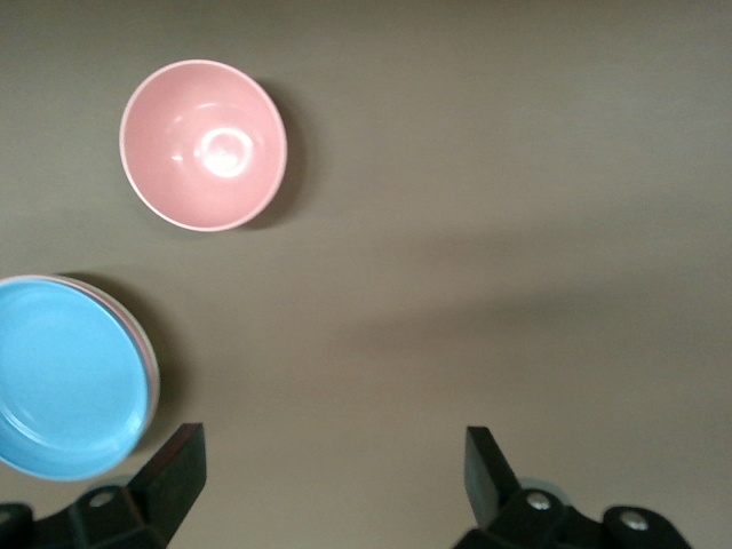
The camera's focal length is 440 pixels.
Query: Is the strip of image to the left of the blue plate at pixel 74,403 wider than the strip to its right?
[A] no [B] yes
Result: [A] no
Query: Want the pink bowl at pixel 201,132 closer to the image centre? Push it from which side, right or left?
[A] right [B] left
Result: [B] left
Query: With columns numbered from the right edge, is the column shift that would bring the pink bowl at pixel 201,132 to the centre positive or negative?
[A] positive [B] negative
Result: [B] negative
